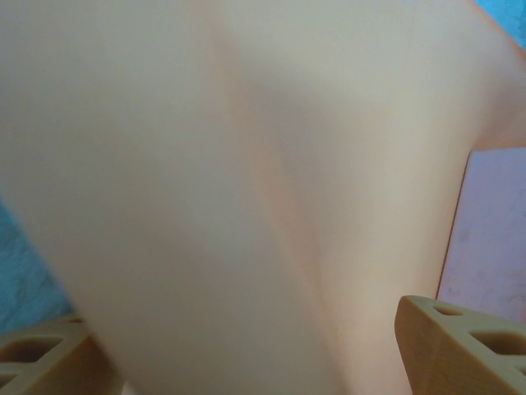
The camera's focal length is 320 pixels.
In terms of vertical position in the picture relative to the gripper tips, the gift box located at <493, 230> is further up.
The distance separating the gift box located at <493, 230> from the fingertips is 12 centimetres.
